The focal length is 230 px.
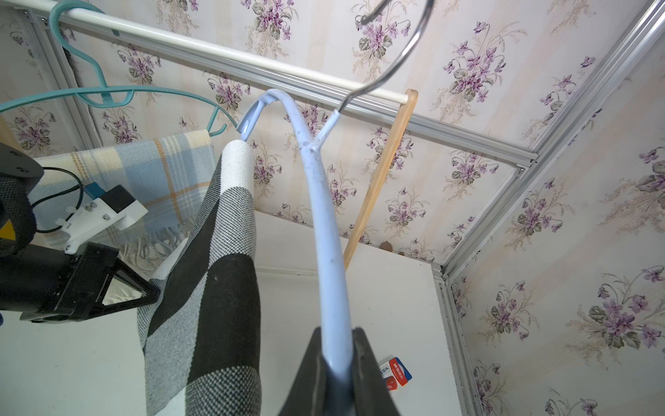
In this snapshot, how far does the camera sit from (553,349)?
442 millimetres

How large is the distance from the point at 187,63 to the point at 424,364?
0.88 m

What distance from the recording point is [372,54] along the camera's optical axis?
1.680ft

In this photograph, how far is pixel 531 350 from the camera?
1.573 feet

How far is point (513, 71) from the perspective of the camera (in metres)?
0.49

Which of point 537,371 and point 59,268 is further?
point 537,371

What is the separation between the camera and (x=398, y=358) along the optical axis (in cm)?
51.5

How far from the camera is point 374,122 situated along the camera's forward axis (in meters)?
0.59

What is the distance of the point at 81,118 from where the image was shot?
673 millimetres

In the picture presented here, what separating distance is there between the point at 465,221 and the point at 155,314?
0.74 metres

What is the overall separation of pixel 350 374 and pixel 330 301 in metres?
0.02

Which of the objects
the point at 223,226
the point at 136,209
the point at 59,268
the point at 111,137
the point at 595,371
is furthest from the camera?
the point at 111,137

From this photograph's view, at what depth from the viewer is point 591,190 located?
446 millimetres

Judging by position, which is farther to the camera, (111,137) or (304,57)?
(111,137)

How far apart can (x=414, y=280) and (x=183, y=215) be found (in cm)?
62.3

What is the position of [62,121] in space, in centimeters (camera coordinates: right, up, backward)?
(-75.9, 22.1, -64.9)

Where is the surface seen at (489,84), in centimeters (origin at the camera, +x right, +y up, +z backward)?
(33.7, 24.9, -50.6)
